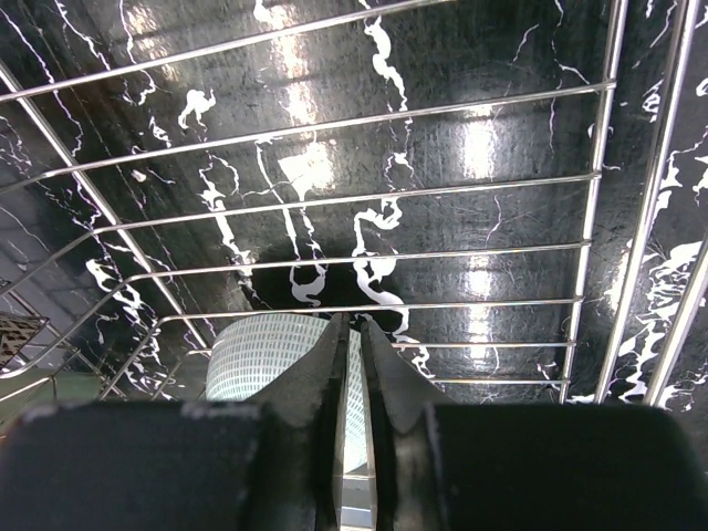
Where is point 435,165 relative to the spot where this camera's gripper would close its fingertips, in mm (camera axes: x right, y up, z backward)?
(33, 62, -25)

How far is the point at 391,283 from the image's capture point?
0.741 feet

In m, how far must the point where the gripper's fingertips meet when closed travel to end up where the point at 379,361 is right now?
0.05

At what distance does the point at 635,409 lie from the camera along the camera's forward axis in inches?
1.31

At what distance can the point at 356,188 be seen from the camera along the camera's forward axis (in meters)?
0.19

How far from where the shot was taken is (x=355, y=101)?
162 mm

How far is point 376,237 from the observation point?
206 millimetres

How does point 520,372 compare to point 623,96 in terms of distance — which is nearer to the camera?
point 623,96

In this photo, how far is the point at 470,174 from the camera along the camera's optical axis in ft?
0.57

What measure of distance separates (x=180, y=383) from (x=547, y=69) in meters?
0.33

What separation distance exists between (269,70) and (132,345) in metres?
0.25

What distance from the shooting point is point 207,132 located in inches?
7.17

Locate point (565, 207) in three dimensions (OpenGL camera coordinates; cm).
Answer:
(8.5, 2.6, -17.7)

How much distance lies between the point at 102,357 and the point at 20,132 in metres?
0.20

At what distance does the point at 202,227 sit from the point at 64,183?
7.2 centimetres

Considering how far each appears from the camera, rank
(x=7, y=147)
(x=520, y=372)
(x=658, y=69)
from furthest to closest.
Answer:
(x=520, y=372) > (x=7, y=147) > (x=658, y=69)

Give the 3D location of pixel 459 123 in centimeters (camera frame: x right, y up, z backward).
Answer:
(3.8, 5.5, -16.1)

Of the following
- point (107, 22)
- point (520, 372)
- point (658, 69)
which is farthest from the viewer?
point (520, 372)

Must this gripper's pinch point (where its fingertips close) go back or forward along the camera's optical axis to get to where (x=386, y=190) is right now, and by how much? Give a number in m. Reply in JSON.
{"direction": "forward", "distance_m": 0.038}

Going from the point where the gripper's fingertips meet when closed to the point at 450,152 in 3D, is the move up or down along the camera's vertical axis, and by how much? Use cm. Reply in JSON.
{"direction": "up", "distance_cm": 6.6}

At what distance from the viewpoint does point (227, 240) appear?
225 mm

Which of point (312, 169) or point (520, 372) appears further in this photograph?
point (520, 372)

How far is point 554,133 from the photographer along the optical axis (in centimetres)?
15.7

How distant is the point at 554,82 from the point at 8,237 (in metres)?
0.30

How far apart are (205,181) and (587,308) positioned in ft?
0.64

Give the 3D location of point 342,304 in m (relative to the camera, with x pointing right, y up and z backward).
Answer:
(-0.009, -0.019, -0.244)

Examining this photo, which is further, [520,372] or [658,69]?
[520,372]
